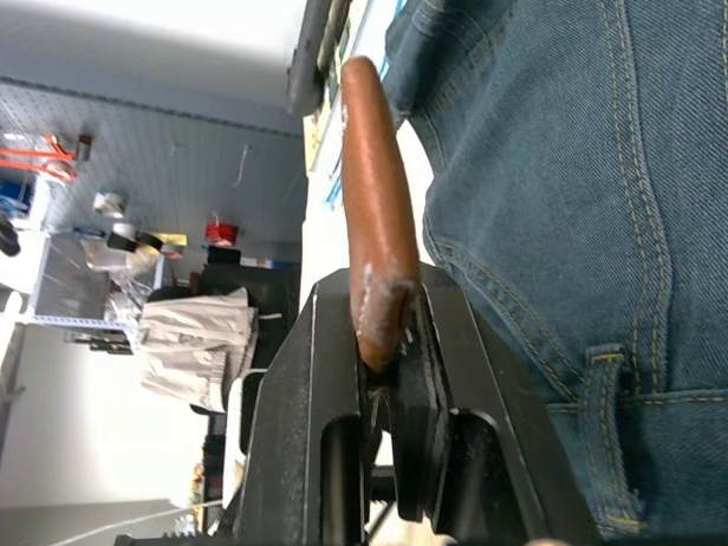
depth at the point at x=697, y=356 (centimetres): 12.6
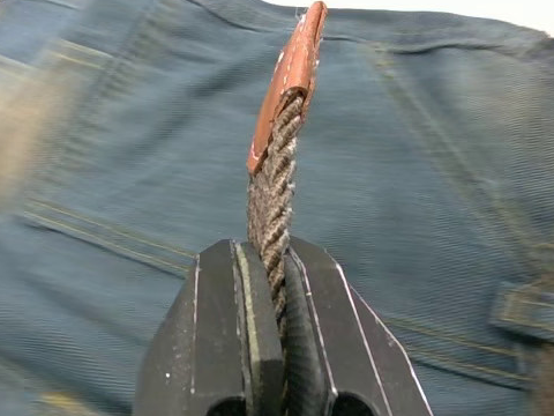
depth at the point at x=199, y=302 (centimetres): 6.7
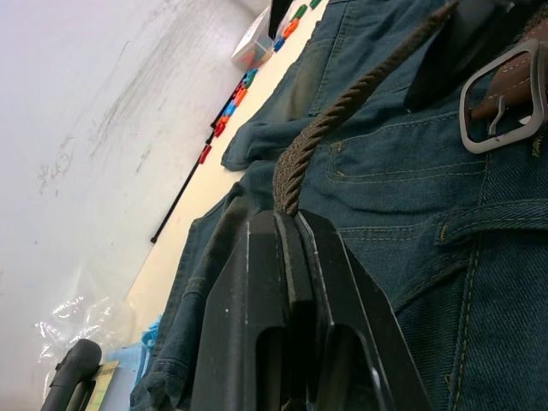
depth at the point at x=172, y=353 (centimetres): 22.3
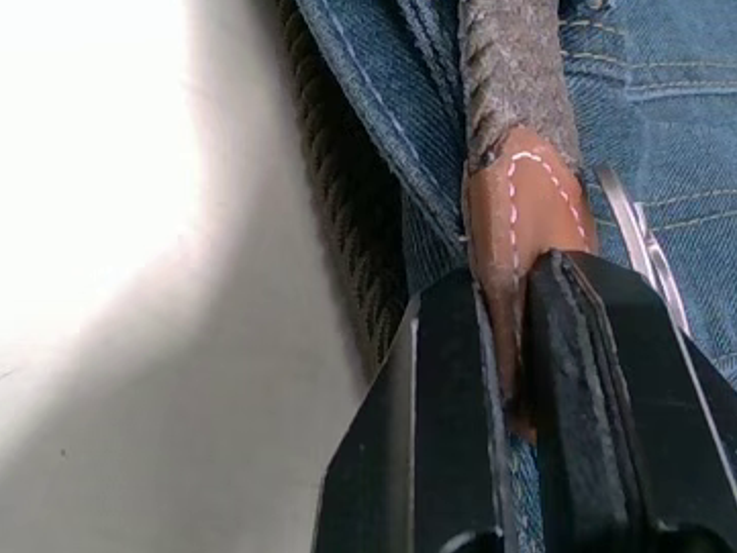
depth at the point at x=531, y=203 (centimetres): 9.2
